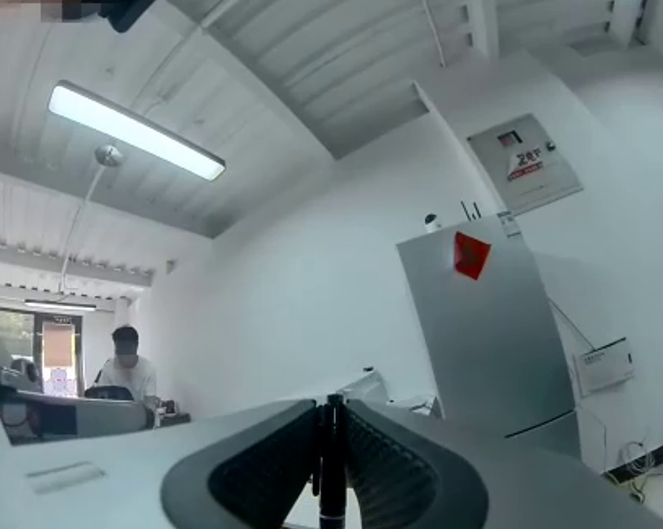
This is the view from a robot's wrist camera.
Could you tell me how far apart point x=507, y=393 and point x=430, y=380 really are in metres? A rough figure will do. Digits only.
0.7

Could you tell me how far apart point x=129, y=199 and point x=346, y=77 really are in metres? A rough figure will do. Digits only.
2.2

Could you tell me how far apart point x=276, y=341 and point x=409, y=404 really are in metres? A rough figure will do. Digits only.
1.2

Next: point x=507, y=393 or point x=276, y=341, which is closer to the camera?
point x=507, y=393

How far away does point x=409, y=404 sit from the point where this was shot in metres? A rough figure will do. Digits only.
1.2

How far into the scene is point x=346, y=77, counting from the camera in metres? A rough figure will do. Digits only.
1.5

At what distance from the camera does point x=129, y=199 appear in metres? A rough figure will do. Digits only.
2.0

